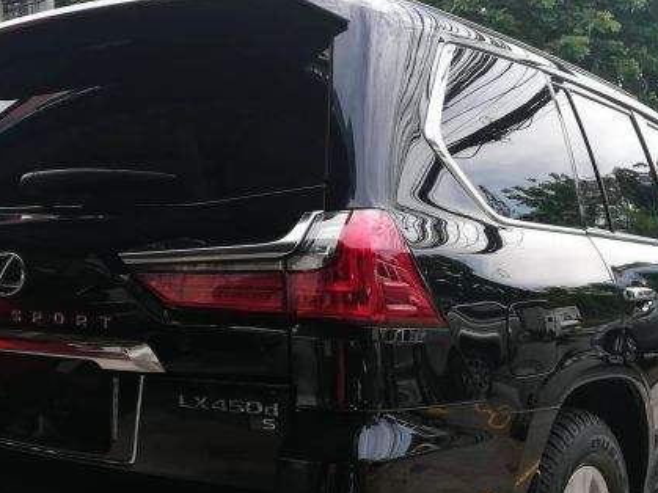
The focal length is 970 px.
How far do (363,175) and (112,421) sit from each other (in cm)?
75

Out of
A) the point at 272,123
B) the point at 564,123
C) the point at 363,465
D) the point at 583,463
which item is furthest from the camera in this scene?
the point at 564,123

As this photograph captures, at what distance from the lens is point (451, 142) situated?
7.61 feet

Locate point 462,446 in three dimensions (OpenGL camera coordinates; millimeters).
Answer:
(280, -419, -1998)

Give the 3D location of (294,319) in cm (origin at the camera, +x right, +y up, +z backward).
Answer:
(-7, -14, -186)

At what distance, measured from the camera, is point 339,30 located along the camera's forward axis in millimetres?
2128

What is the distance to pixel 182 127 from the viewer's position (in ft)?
7.29

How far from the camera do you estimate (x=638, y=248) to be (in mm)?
3091

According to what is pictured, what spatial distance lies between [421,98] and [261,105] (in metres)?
0.37

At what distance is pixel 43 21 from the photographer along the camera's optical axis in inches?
94.8

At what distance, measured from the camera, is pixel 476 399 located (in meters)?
2.05

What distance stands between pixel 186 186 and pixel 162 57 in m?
0.37

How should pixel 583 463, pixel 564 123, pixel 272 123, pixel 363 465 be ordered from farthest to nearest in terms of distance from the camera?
pixel 564 123 > pixel 583 463 > pixel 272 123 > pixel 363 465

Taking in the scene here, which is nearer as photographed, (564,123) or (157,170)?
(157,170)

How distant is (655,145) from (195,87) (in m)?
2.19

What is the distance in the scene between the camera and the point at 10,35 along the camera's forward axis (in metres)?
2.50

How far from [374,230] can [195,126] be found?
1.78 ft

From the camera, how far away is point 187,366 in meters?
1.94

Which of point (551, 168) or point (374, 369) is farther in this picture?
point (551, 168)

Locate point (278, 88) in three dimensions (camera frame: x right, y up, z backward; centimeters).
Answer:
(-11, 35, -217)

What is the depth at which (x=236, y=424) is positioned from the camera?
191cm

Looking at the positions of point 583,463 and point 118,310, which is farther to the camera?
point 583,463

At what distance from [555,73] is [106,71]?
1418 mm
